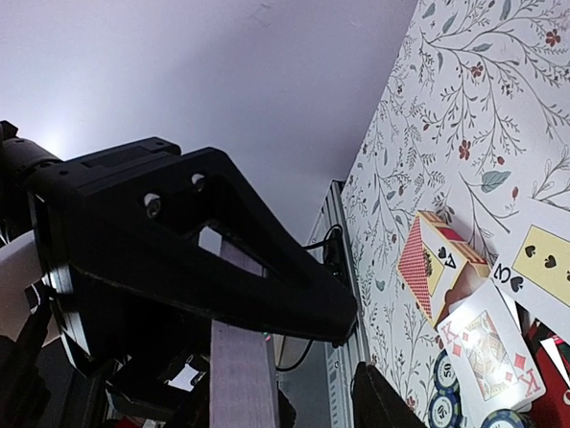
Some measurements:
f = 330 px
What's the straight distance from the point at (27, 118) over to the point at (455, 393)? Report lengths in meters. 0.812 m
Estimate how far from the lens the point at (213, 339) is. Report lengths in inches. 2.9 in
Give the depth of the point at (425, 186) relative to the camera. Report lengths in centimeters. 31.3 cm
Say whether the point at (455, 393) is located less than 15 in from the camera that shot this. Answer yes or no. yes
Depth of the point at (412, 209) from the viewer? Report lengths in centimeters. 33.4 cm
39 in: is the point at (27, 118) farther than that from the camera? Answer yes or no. no
